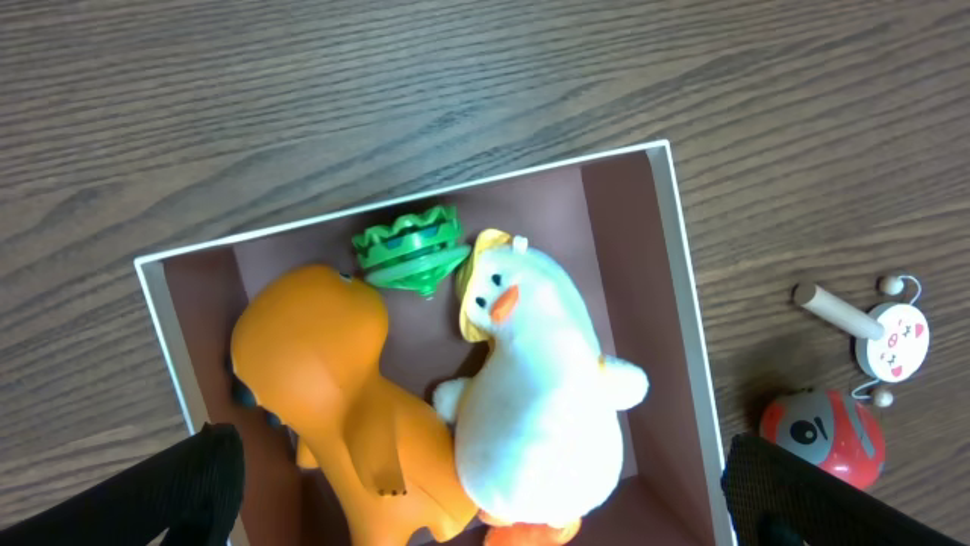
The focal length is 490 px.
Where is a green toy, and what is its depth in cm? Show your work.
Location: (405, 254)
Edge pixels: (400, 217), (429, 296)
Apparent size = sqrt((429 - 400)^2 + (296 - 217)^2) = 84 px
True size ≈ 3.9 cm
Depth = focal length * true size / apparent size = 490 * 3.9 / 84 = 22.8 cm
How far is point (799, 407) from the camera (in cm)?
27.0
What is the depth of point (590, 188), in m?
0.263
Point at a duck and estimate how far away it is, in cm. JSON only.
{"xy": [540, 396], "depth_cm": 20.5}
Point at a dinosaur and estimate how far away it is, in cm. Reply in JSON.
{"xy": [328, 396], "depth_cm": 20.1}
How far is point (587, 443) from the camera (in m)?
0.207
